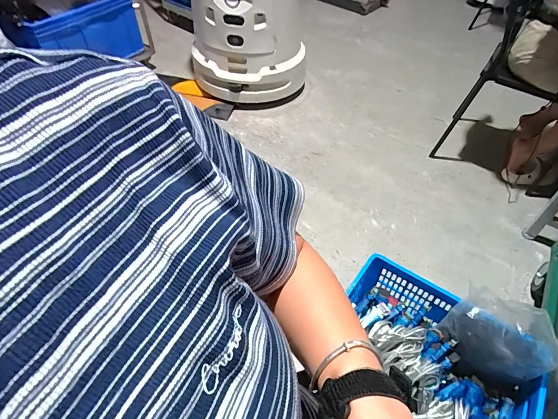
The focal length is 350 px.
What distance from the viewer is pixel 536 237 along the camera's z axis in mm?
1239

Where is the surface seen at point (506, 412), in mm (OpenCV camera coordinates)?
(532, 476, 758)

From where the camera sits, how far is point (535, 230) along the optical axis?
1.24 metres

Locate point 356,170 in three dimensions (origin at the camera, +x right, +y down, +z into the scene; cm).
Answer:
(35.3, -17.6, 153.5)

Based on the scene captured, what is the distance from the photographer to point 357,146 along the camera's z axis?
1.69 metres

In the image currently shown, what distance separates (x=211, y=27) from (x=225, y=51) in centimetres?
12.4

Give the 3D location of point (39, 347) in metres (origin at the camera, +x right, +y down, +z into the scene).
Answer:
(-0.089, 0.052, 0.140)

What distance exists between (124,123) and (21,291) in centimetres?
9.2

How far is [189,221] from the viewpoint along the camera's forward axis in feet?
0.62

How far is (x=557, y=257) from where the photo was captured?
1.02 metres

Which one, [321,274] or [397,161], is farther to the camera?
[397,161]

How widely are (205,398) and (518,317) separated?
31.33 inches

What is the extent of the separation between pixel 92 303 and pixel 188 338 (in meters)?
0.04

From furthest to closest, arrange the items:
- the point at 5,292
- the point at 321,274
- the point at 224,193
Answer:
1. the point at 321,274
2. the point at 224,193
3. the point at 5,292

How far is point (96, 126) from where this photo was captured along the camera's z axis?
184 mm

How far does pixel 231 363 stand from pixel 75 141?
13.2cm

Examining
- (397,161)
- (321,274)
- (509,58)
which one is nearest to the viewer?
(321,274)

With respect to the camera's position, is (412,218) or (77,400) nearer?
(77,400)

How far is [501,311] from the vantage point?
0.73m

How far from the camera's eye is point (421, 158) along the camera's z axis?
1584 millimetres

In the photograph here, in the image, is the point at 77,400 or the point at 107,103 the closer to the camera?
the point at 77,400

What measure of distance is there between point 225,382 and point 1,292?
102 mm

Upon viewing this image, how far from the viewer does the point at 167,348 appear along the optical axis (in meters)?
0.17
